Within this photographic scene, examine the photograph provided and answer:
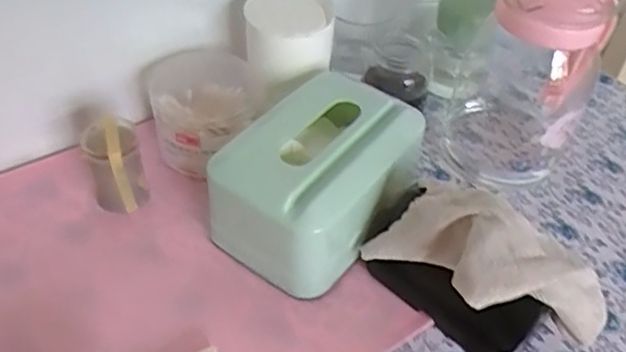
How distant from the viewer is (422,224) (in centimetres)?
45.2

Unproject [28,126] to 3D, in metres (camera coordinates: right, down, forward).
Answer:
(-0.252, -0.044, 0.527)

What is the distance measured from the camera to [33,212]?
522 millimetres

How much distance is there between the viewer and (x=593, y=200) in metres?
0.60

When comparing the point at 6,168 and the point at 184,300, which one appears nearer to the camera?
the point at 184,300

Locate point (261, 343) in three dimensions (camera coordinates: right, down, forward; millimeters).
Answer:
(-39, 129, 457)

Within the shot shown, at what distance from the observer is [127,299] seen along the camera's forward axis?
1.520 ft

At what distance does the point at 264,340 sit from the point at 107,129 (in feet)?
0.69

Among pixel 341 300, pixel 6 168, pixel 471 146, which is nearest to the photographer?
pixel 341 300

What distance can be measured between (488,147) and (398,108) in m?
0.16

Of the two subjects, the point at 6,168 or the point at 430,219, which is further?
the point at 6,168

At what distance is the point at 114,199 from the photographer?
0.53 meters

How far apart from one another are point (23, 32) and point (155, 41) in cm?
14.8

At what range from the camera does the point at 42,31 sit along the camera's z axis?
39.8 cm

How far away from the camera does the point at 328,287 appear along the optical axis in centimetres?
49.2

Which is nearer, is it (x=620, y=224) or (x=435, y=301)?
(x=435, y=301)

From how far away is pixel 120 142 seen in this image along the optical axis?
48.6 centimetres

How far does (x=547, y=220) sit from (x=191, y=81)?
0.38 meters

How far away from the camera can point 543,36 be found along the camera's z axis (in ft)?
1.66

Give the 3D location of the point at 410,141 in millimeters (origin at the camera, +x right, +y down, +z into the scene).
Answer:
(83, -29, 505)

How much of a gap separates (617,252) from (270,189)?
1.104 feet

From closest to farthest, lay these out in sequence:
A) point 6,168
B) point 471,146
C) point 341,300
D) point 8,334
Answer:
point 8,334, point 341,300, point 6,168, point 471,146

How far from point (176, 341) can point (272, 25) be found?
28.7 centimetres
